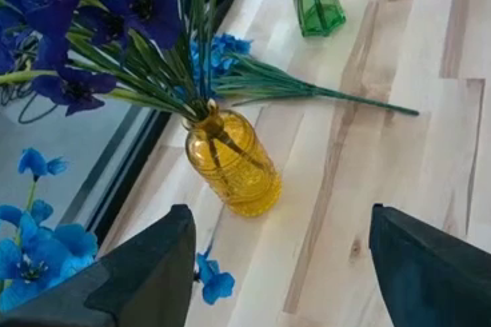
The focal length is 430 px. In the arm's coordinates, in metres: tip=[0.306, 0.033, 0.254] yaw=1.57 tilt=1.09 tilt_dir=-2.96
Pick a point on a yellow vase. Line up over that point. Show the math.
Yellow vase: at (231, 162)
Where the gripper would land: below the image
Gap right in the image: about -0.089 m
Gap up in the image: about 0.181 m
Image right, in the arm's axes = (cos(yaw), sin(yaw)) = (cos(1.57), sin(1.57)) = (0.001, 1.000)
Image up, in the arm's axes = (-sin(yaw), cos(yaw)) = (-1.000, 0.001)
Move = gap right * image right + gap up * image up = -0.089 * (0.001, 1.000) + 0.181 * (-1.000, 0.001) = (-0.181, -0.089) m
Target = tip + move = (0.306, 0.033) + (-0.181, -0.089) = (0.125, -0.056) m
Distance to move = sqrt((-0.181)^2 + (-0.089)^2) = 0.202 m
Already lined up (within 0.02 m)? 0.202 >= 0.02, so no
